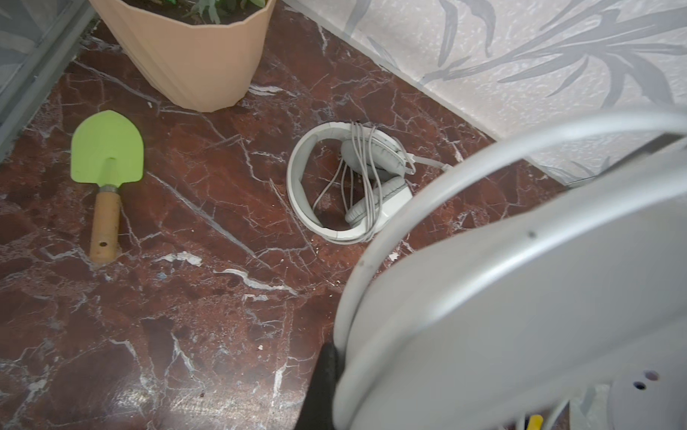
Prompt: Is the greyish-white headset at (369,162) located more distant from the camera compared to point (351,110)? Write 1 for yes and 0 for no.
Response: 0

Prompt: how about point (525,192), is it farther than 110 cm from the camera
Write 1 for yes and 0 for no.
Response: 0

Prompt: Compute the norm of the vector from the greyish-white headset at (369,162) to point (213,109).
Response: 25.3 cm.

